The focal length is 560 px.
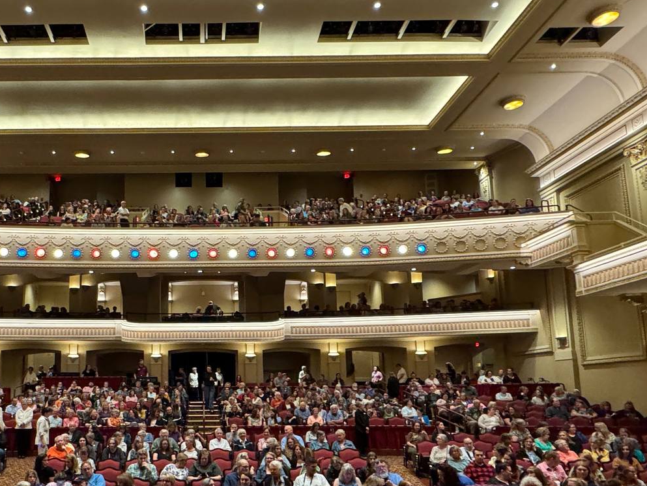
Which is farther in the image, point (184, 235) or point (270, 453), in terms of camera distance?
point (184, 235)

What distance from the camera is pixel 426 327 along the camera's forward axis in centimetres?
1586

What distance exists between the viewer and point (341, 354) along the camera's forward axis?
60.9 ft

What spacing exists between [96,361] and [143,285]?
10.0 feet

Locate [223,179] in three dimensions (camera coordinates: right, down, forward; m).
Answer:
(-3.62, -2.11, 19.62)

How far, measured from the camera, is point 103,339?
14610 mm

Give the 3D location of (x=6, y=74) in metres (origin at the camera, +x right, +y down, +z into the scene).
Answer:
(-6.49, -3.44, 10.91)

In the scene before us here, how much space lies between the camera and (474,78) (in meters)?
13.5

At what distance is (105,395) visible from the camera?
1094 centimetres

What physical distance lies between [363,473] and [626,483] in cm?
262

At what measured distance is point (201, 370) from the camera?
17296 millimetres

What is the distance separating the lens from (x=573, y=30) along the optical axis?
41.7 ft

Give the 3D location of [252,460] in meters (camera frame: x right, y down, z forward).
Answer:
(-0.93, 2.79, 6.85)

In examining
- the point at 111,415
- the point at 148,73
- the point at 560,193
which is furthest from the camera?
the point at 560,193

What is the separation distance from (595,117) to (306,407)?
371 inches

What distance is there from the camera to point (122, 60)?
11.3m

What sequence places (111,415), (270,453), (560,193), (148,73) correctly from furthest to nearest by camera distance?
(560,193) > (148,73) > (111,415) > (270,453)

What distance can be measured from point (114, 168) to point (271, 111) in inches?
212

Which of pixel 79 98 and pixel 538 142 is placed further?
pixel 538 142

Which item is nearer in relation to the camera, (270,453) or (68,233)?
(270,453)

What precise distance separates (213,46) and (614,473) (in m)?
10.1

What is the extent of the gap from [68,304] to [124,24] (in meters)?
10.4

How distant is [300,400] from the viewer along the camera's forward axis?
1199cm
